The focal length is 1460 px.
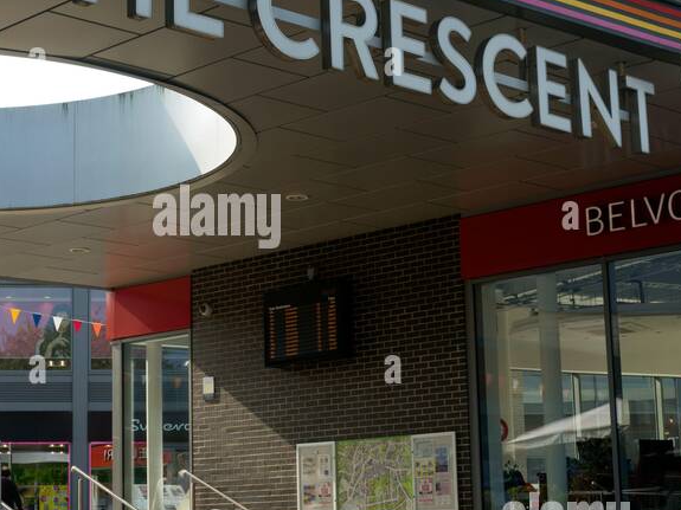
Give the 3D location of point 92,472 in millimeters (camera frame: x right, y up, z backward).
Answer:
(-6173, -5446, -36140)

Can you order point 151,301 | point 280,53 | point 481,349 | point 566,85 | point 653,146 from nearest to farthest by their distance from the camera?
point 280,53, point 566,85, point 653,146, point 481,349, point 151,301

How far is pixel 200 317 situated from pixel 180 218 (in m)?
3.36

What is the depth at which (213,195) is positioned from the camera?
44.6ft

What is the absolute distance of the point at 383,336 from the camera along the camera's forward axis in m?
15.0

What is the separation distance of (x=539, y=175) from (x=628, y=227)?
984mm

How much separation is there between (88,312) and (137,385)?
16871 mm

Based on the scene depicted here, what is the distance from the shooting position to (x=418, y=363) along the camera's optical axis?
14.6 m

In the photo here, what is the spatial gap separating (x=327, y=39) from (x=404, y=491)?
7824 millimetres

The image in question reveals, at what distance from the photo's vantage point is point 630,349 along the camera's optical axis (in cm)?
1309

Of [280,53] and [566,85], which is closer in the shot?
[280,53]

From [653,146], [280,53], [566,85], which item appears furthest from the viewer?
[653,146]

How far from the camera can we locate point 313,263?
15.7 m

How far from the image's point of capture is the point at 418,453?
47.5 ft

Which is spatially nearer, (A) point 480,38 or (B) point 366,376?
(A) point 480,38

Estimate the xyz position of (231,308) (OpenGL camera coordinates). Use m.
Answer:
(-1.25, -0.61, -16.68)

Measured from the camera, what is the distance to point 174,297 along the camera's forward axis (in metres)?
17.5

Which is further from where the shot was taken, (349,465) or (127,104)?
(349,465)

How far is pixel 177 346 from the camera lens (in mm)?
17913

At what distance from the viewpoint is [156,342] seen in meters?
18.1

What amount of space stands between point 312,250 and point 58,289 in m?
22.5

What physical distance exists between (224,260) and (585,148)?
567 centimetres

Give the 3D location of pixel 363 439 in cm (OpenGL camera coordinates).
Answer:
(23, -189, -1503)
